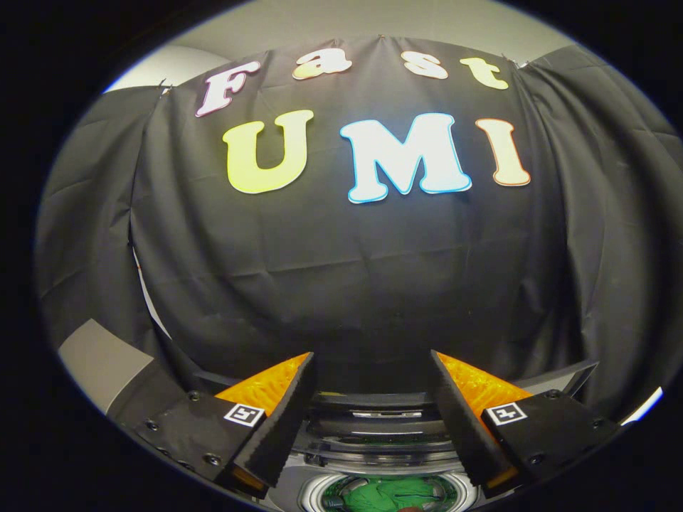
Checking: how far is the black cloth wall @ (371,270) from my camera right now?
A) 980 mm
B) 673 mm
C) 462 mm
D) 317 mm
B)
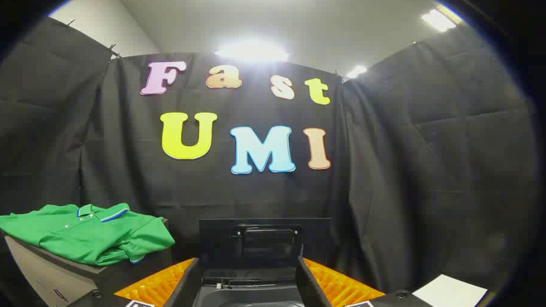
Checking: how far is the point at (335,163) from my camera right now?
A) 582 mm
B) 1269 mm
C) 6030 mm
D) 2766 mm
B)
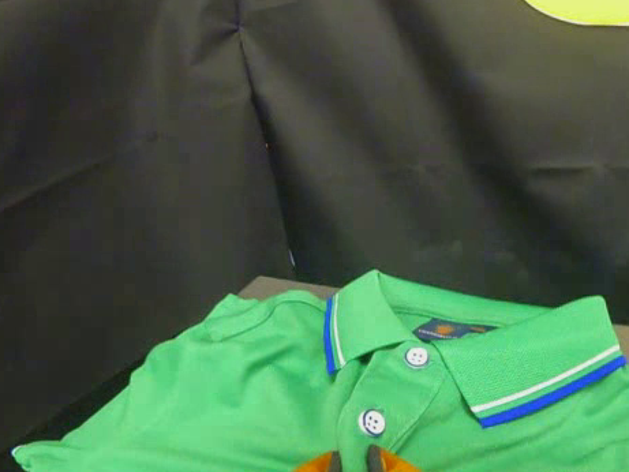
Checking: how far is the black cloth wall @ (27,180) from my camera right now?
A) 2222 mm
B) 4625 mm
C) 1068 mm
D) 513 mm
D)
